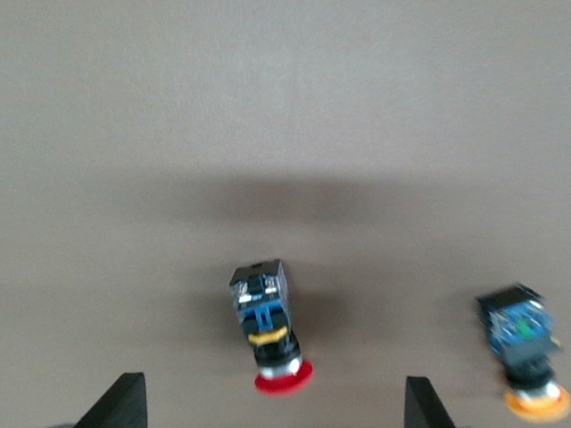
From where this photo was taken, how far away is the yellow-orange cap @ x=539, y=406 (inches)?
Depth: 10.6 inches.
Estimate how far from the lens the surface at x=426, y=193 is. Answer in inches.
10.9 inches, roughly.
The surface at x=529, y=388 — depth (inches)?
It's 10.6 inches away.
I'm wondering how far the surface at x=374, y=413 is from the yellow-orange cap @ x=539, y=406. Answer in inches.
approx 4.2 inches
